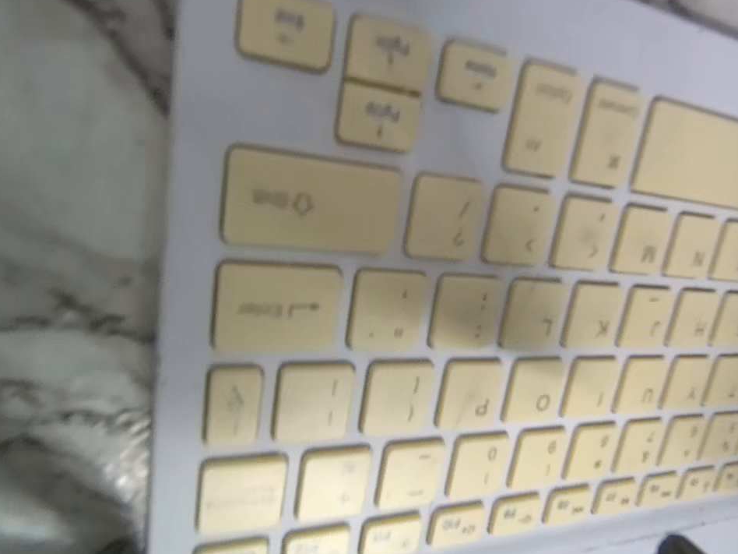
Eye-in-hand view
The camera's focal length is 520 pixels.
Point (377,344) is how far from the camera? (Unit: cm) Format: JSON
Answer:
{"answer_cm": 9.8}
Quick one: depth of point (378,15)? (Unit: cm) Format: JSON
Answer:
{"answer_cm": 8.1}
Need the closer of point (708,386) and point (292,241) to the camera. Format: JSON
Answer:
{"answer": "point (292,241)"}
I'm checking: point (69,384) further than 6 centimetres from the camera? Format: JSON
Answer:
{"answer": true}
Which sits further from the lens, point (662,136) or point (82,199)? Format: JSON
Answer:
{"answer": "point (662,136)"}
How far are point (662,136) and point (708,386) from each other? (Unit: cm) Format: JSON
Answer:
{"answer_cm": 7.2}
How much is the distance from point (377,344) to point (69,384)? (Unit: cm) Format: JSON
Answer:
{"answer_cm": 5.0}
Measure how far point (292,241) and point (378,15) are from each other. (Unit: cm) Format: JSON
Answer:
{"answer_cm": 3.6}
